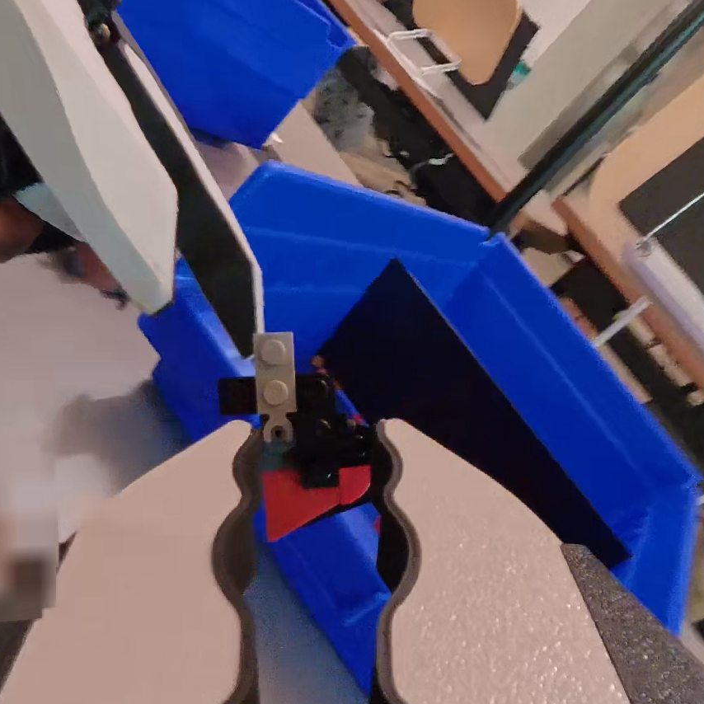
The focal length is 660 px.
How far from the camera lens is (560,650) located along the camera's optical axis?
0.073 metres

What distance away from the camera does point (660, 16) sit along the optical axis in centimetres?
535.7

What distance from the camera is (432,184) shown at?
1914 millimetres

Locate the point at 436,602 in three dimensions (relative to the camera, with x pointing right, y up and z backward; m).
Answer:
(0.011, -0.032, -0.080)

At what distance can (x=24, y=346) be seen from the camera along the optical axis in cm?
24.7

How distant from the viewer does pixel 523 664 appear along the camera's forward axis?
0.071 metres

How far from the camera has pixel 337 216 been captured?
297 millimetres

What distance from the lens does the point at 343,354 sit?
383 mm

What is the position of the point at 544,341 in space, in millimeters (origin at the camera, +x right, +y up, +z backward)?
(130, 0, -465)

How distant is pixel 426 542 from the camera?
3.57 inches

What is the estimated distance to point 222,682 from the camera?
6.7 cm
